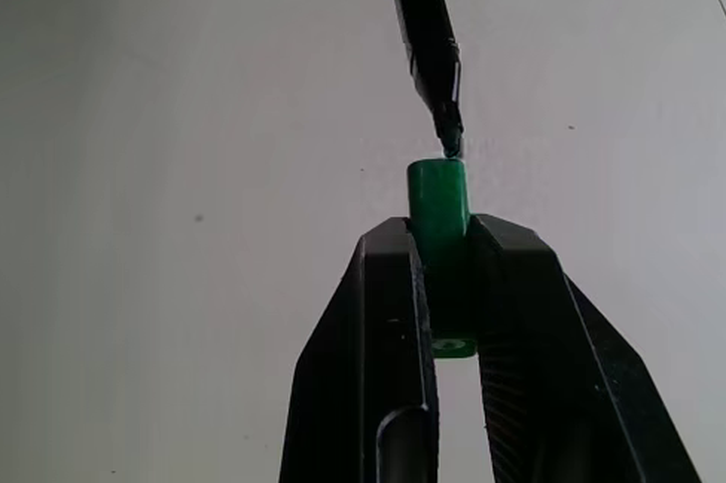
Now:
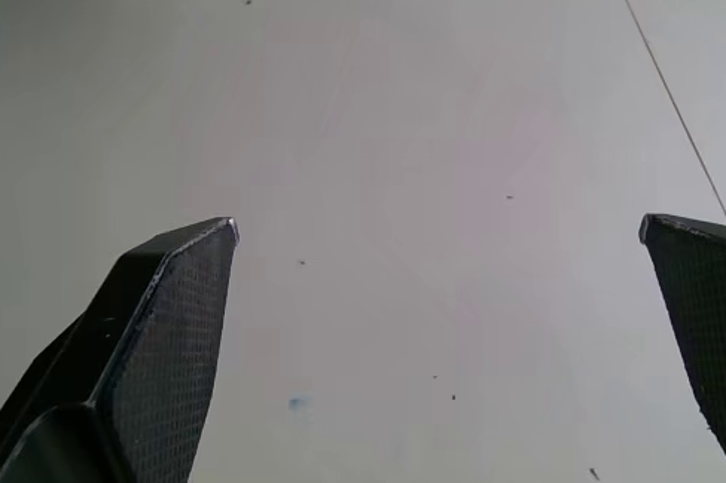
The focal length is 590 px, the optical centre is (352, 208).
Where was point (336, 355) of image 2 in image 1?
hidden
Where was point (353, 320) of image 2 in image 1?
hidden
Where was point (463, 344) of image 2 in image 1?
hidden
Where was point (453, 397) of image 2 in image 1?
hidden
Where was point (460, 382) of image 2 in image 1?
hidden
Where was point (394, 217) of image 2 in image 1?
hidden
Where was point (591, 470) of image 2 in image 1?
hidden
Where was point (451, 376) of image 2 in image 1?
hidden
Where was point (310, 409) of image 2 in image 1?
hidden
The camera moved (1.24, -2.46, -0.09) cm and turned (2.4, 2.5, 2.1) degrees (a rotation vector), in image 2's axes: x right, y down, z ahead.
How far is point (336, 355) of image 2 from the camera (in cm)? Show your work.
Same point in image 1: hidden, so can't triangulate
Estimated depth ≈ 19.8 cm
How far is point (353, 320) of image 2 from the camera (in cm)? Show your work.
Same point in image 1: hidden, so can't triangulate
Estimated depth ≈ 20.6 cm
